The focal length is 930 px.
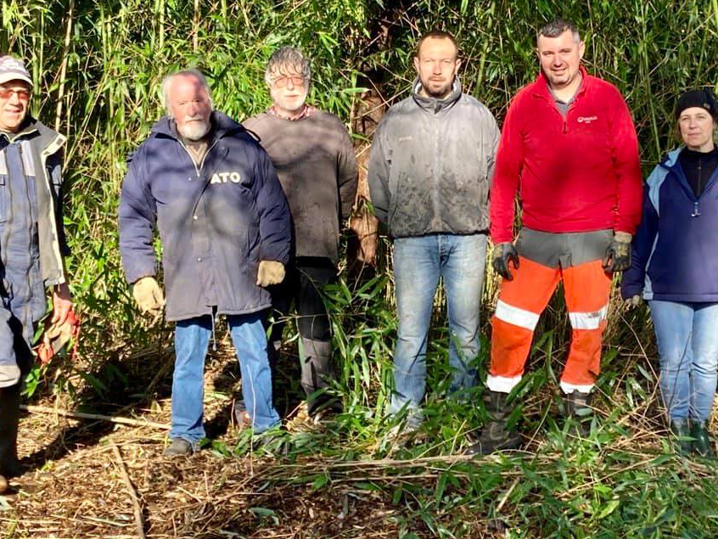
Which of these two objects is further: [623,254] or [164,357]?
[164,357]

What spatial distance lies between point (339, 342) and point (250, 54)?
1.31m

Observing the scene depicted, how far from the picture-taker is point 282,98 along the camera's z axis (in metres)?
3.54

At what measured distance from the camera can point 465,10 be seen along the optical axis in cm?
412

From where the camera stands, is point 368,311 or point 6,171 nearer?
point 6,171

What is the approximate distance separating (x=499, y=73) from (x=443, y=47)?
75cm

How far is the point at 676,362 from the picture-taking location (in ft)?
10.5

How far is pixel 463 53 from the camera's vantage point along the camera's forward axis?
162 inches

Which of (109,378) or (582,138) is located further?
(109,378)

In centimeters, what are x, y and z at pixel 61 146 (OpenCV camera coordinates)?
(-102, -42, 324)

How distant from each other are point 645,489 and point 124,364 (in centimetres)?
270

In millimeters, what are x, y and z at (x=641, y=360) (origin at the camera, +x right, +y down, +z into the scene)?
(1208, 389, 3969)

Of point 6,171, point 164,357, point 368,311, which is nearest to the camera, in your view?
point 6,171

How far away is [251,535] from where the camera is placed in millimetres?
2850

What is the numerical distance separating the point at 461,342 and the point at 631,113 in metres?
1.10

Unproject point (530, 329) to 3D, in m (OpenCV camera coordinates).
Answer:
(0.61, 0.21, 3.31)

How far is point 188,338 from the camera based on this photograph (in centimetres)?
339

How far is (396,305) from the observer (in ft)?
11.8

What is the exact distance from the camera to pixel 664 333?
3.19 metres

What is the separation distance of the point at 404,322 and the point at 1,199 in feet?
4.78

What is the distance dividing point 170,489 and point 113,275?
47.6 inches

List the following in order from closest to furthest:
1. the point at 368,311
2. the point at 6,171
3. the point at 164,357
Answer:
the point at 6,171 → the point at 368,311 → the point at 164,357

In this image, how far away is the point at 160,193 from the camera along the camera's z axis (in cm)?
333
